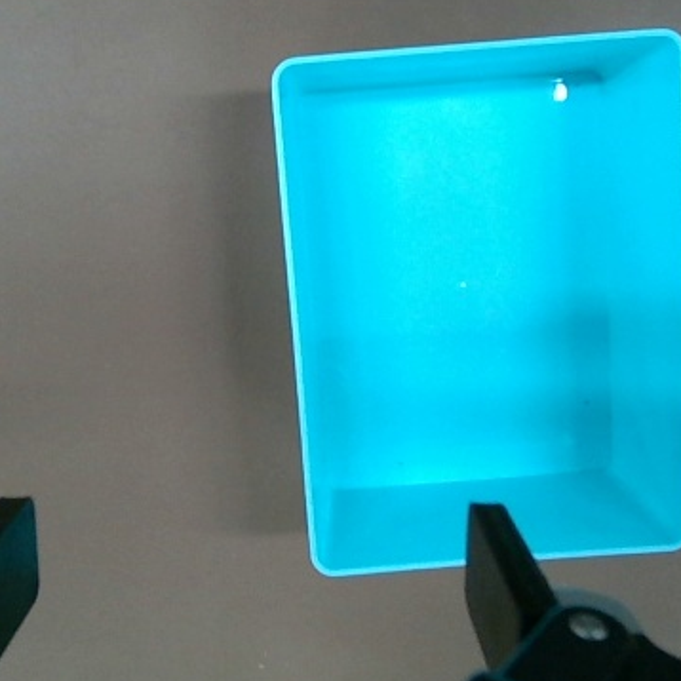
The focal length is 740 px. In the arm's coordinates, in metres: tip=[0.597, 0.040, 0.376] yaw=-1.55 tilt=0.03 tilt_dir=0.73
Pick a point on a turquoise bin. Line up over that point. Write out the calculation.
Turquoise bin: at (486, 196)
Where the gripper would land: (293, 312)
Error right in the image ≈ 0.135 m
Error up in the image ≈ 0.063 m
Image right, in the arm's axes = (cos(yaw), sin(yaw)) = (cos(-1.55), sin(-1.55)) = (0.021, -1.000)
Image up, in the arm's axes = (-sin(yaw), cos(yaw)) = (1.000, 0.021)
Move = error right · image right + error up · image up = 0.135 · (0.021, -1.000) + 0.063 · (1.000, 0.021) = (0.066, -0.134) m
Goal = tip + move = (0.597, 0.040) + (0.066, -0.134) = (0.663, -0.094) m
Distance to move = √(0.066² + (-0.134)²) = 0.149 m
Lined up already (within 0.02 m)? 0.149 ≥ 0.02, so no
